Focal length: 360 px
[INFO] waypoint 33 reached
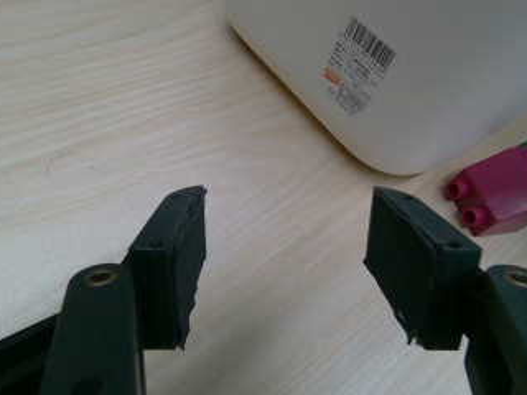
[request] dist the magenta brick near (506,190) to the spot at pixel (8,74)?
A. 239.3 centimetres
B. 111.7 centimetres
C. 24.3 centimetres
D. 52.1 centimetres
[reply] C
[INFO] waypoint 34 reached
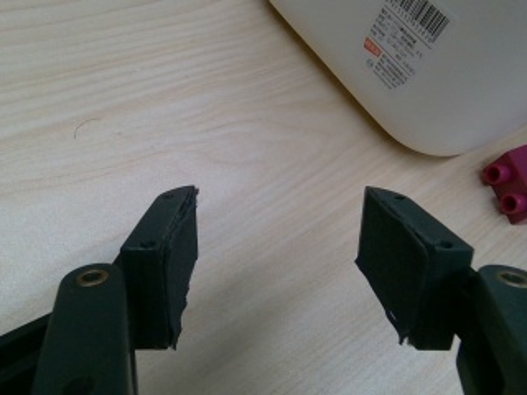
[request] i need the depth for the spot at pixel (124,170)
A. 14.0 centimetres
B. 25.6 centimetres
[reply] A
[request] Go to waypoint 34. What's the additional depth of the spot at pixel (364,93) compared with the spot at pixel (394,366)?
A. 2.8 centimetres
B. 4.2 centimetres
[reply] B
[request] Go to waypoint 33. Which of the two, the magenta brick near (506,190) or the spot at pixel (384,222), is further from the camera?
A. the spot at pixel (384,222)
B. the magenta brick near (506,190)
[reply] B
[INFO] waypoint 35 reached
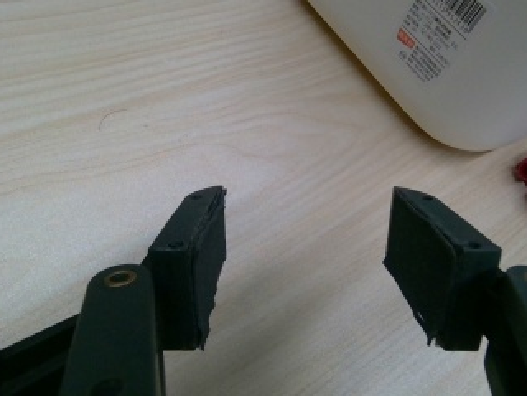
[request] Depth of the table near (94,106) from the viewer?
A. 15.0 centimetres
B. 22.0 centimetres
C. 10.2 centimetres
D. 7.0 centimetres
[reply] A
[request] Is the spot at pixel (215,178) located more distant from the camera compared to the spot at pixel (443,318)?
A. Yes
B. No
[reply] A
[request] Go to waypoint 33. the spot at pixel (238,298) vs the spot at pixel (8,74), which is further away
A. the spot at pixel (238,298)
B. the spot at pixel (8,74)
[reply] B
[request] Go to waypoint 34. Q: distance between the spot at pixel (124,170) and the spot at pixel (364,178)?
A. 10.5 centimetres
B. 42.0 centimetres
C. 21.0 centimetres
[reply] A
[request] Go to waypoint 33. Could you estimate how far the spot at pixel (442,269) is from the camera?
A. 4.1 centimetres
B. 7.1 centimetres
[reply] B
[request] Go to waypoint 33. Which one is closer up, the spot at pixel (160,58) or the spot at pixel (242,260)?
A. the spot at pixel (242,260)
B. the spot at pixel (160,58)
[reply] A
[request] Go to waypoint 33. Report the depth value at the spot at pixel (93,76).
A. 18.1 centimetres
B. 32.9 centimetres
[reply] A
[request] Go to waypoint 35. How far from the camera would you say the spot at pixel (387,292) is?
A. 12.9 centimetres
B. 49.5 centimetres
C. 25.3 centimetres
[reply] A
